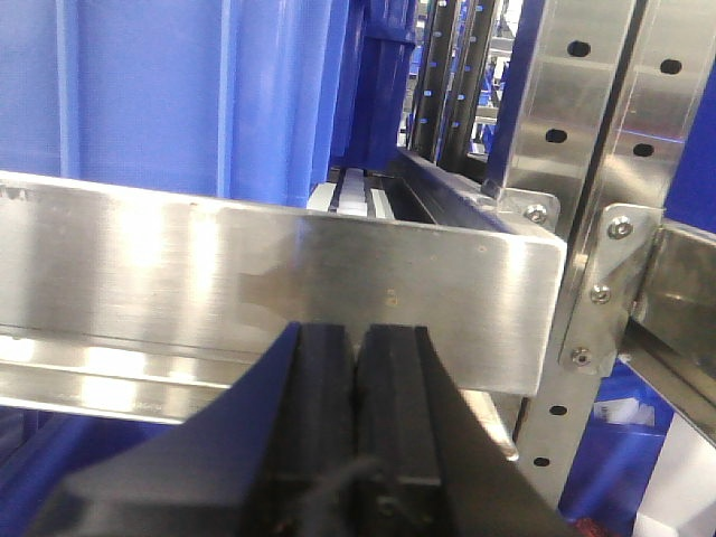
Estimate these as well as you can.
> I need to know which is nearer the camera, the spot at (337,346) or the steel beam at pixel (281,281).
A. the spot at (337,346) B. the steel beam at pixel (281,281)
A
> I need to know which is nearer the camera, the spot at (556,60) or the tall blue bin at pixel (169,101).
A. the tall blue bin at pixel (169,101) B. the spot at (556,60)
A
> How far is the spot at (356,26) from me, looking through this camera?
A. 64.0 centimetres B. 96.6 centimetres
A
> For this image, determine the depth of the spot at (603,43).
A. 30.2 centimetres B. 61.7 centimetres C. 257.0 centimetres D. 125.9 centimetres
A
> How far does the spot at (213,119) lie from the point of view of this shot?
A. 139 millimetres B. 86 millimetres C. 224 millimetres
C
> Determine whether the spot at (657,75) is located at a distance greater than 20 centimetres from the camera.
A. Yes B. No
A
